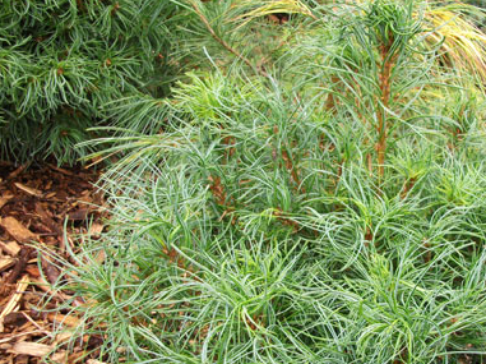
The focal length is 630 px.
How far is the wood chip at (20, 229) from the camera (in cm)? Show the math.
Edges: (2, 217), (32, 241)
Real span ≈ 17.0 cm
Span in the image = √((32 - 2)² + (241 - 217)²) = 38 px
Distance from the camera = focal length · real span / span in the image = 630 · 17.0 / 38 = 281.8 cm
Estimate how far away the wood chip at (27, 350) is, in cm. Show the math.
Edges: (11, 347), (51, 351)
Real span ≈ 14.2 cm
Span in the image = √((51 - 11)² + (351 - 347)²) = 40 px
Distance from the camera = focal length · real span / span in the image = 630 · 14.2 / 40 = 223.7 cm
